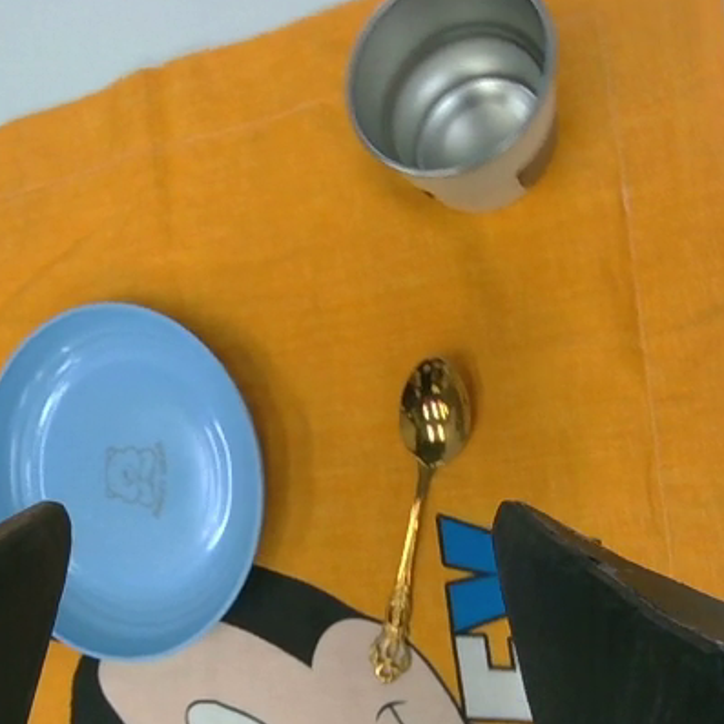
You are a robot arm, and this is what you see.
closer object to fingertips the spoon near x=433, y=409 vs the placemat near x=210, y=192 ... The spoon.
the metal cup lateral displacement from the gripper axis ... Right by 75 mm.
L/R of the plate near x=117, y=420 w.r.t. gripper ... Left.
the plate depth ... 420 mm.
